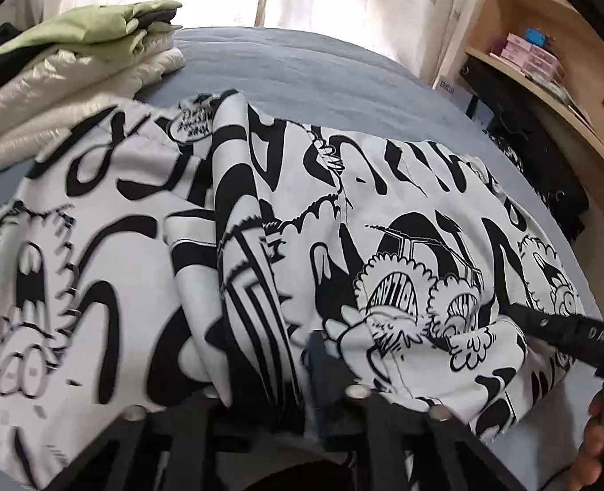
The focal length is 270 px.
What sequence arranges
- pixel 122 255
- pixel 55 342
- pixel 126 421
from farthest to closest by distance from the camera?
pixel 122 255
pixel 55 342
pixel 126 421

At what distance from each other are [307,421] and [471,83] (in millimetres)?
1364

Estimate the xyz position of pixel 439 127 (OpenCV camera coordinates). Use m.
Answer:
(0.215, -0.186, 0.359)

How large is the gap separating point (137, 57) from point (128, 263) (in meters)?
0.269

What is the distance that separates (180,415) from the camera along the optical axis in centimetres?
6.9

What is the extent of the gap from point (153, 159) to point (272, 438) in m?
0.176

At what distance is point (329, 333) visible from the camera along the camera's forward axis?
0.414ft

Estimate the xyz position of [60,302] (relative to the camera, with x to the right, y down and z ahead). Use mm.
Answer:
(-115, 24, 91)

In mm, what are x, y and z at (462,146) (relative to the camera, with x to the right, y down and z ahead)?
(237, -150, 336)

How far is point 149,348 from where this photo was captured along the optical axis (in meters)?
0.097

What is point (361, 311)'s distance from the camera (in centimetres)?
13.9

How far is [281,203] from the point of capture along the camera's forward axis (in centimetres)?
16.6

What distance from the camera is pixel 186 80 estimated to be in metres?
0.286

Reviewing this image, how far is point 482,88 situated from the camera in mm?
819

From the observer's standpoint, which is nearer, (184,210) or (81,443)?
(81,443)

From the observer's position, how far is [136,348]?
0.095 meters

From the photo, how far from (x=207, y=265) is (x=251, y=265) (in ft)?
0.077

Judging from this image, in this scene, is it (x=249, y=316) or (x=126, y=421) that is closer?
(x=126, y=421)

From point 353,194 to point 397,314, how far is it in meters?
0.089

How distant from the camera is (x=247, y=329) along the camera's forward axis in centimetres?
9.5

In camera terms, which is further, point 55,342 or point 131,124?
point 131,124

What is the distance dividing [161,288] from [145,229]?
3.9 cm

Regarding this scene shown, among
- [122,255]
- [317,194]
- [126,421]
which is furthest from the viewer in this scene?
[317,194]
